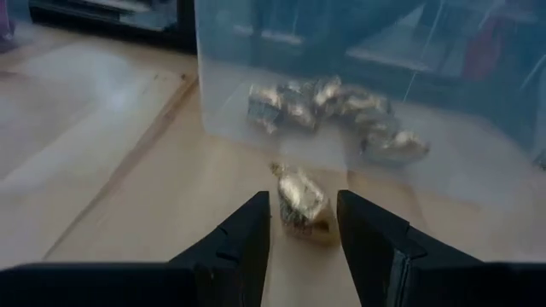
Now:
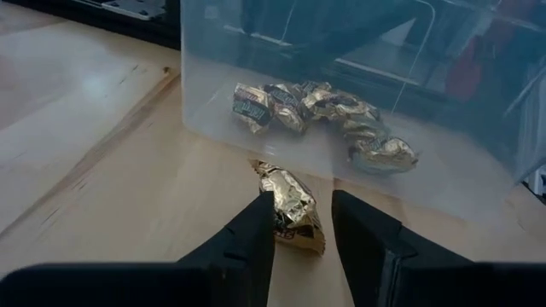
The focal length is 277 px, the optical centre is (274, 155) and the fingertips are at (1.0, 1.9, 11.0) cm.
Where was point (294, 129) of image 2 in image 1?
[307, 126]
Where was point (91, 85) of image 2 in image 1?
[117, 98]
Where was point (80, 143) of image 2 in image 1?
[114, 153]
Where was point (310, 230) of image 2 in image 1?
[326, 226]
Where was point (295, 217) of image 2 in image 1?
[311, 215]
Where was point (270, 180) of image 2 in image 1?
[287, 181]
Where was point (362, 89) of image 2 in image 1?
[373, 80]
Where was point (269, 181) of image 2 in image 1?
[286, 182]
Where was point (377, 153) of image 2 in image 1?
[388, 146]
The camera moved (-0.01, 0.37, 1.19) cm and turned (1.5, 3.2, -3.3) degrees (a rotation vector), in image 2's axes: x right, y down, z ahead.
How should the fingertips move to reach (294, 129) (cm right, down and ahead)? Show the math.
In image 1: (307, 126)
Lens distortion: small
Without the rotation = (307, 126) rotated by (-1.5, -3.2, 3.3) degrees = (293, 135)
Parallax in y = 135 − 129 = 6 px, too small to triangulate
Depth ≈ 20.9 cm
Right of the camera = (x − centre x) × depth ÷ focal length = (294 − 274) × 20.9 ÷ 277 = 1.5 cm
Down from the camera = (y − centre y) × depth ÷ focal length = (129 − 155) × 20.9 ÷ 277 = -2.0 cm
Offset = (right, down, depth) − fingertips = (1.5, -2.0, 20.9) − (1.0, 1.9, 11.0) = (0.5, -3.9, 9.9) cm
If I closed now, would that point be between the fingertips? no
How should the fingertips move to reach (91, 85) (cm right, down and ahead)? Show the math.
In image 1: (117, 98)
Lens distortion: small
Without the rotation = (117, 98) rotated by (-1.5, -3.2, 3.3) degrees = (100, 94)
Parallax in x = 100 − 91 = 9 px, too small to triangulate
Depth ≈ 19.7 cm
Right of the camera ≈ -13.2 cm
Down from the camera ≈ -5.1 cm
Offset = (right, down, depth) − fingertips = (-13.2, -5.1, 19.7) − (1.0, 1.9, 11.0) = (-14.2, -7.0, 8.7) cm
If I closed now, would that point be between the fingertips? no
